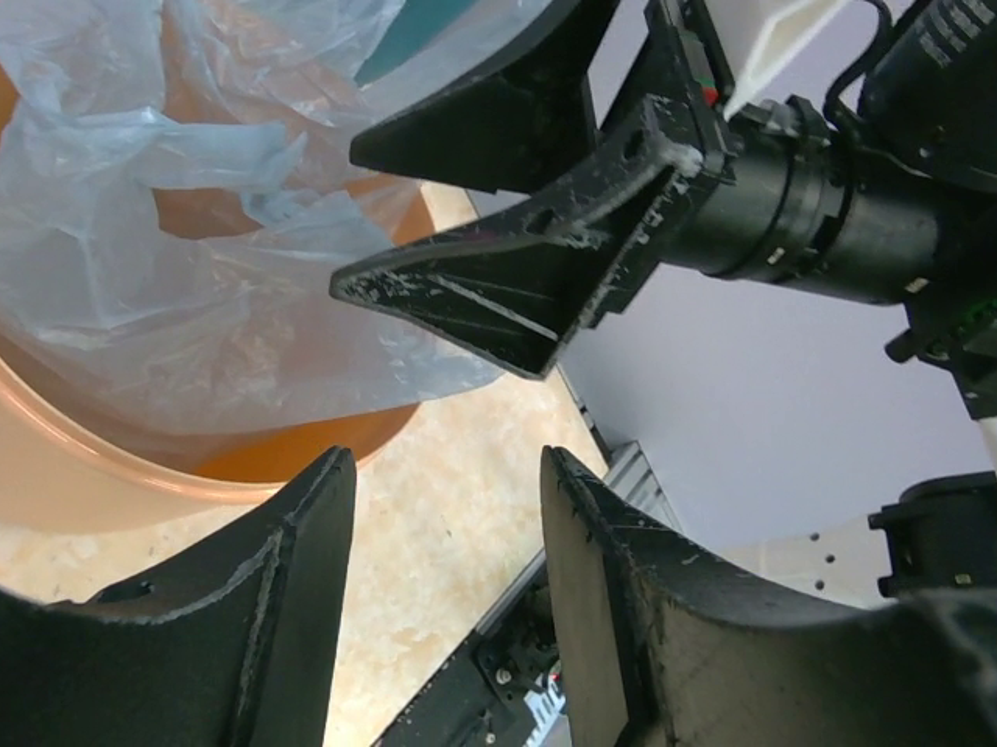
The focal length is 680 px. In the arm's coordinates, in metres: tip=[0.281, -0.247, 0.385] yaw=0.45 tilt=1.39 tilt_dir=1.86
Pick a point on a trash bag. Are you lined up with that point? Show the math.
Trash bag: pixel (170, 206)
Where the gripper would land if lowered vertically: (55, 615)
Error right in the image ≈ -0.046 m (as if seen from straight overhead; perspective puts the point's pixel right of the landing spot)
Error up in the image ≈ 0.117 m
Image right, in the arm's axes = (cos(yaw), sin(yaw)) = (cos(0.45), sin(0.45)) = (0.900, 0.435)
Image up, in the arm's axes = (-sin(yaw), cos(yaw)) = (-0.435, 0.900)
Move = error right × image right + error up × image up = -0.046 × (0.900, 0.435) + 0.117 × (-0.435, 0.900) = (-0.092, 0.085) m
New position = tip + move = (0.281, -0.247) + (-0.092, 0.085) = (0.189, -0.162) m
Distance to move = √((-0.092)² + 0.085²) = 0.125 m
Lined up (within 0.02 m)? 0.125 ≥ 0.02, so no
